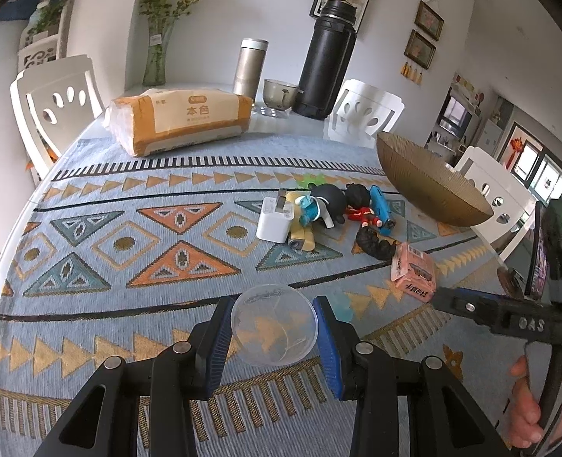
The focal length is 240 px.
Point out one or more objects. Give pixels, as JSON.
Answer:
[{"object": "clear cup", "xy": [274, 325]}]

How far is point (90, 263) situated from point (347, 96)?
3.581 feet

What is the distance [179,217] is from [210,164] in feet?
0.37

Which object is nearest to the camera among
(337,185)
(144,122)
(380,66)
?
(144,122)

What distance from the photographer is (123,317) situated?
120 millimetres

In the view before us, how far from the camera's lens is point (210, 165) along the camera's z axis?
0.937 ft

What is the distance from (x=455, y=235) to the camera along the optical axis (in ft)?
1.10

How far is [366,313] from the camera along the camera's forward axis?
174 millimetres

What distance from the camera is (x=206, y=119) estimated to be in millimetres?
299

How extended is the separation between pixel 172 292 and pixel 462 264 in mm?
363

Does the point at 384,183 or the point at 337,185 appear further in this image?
the point at 384,183

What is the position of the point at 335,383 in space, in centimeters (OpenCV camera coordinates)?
(1.9, 5.2, 6.8)

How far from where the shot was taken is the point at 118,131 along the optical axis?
0.834 feet

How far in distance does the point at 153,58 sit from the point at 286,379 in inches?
38.98

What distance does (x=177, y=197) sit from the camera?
0.729 ft

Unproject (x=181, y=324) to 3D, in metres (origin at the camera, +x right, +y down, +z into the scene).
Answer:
(-0.062, 0.060, 0.132)

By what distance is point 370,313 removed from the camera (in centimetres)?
17.5

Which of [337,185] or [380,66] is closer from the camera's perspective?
[337,185]
